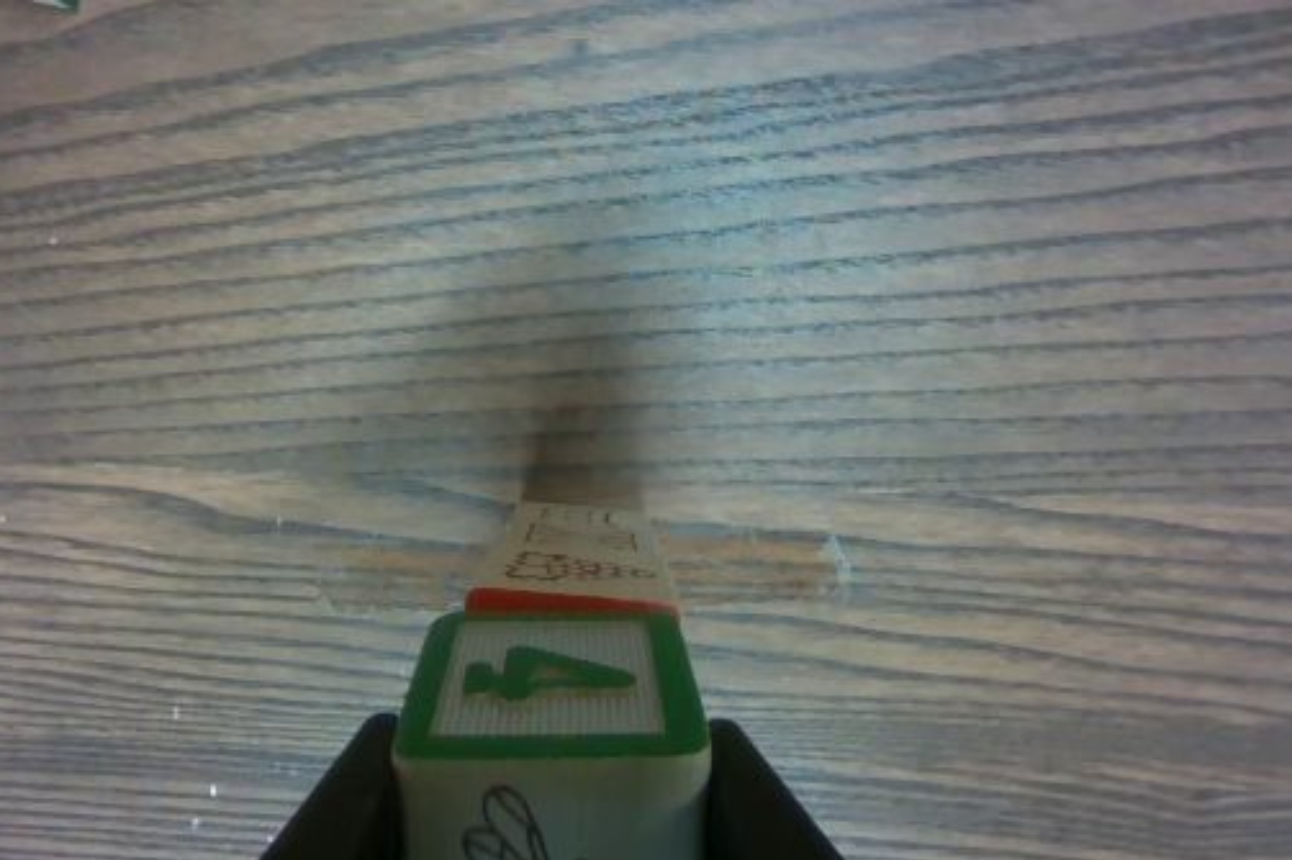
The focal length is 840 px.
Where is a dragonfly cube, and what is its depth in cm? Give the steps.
Position in the image: (550, 740)
Edges: (396, 768), (707, 768)
Size in pixels = 707 - 396 = 311 px
Physical size ~ 2.9 cm
Distance from the camera = focal length * physical size / size in pixels = 840 * 2.9 / 311 = 7.8 cm
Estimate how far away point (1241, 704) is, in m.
0.20
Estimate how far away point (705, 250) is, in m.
0.19
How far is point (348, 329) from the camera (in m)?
0.20
